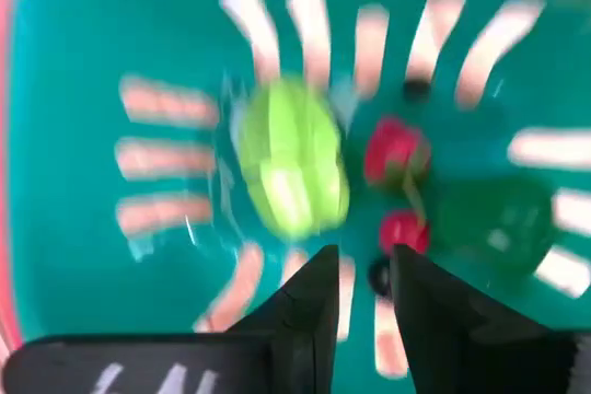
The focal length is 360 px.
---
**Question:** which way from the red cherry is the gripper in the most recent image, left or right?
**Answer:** left

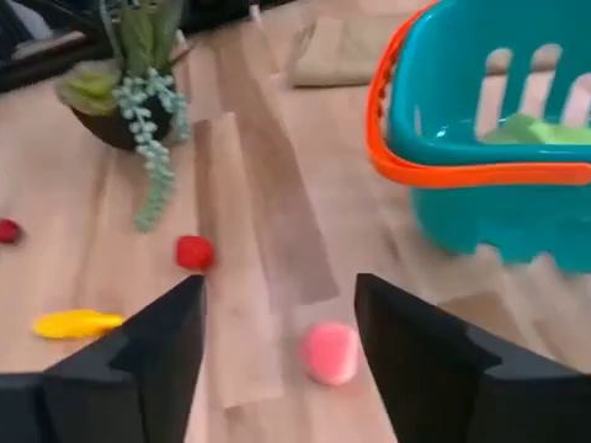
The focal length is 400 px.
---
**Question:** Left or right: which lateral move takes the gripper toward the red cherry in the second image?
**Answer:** left

